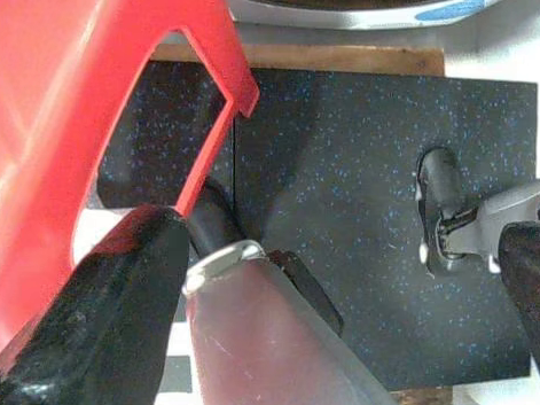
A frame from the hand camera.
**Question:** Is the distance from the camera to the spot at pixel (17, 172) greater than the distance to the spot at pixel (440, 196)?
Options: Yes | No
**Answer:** No

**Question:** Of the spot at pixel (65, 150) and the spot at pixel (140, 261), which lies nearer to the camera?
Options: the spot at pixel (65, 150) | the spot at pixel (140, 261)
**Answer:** the spot at pixel (140, 261)

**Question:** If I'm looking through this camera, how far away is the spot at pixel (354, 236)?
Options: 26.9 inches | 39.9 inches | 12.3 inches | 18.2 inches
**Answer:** 26.9 inches

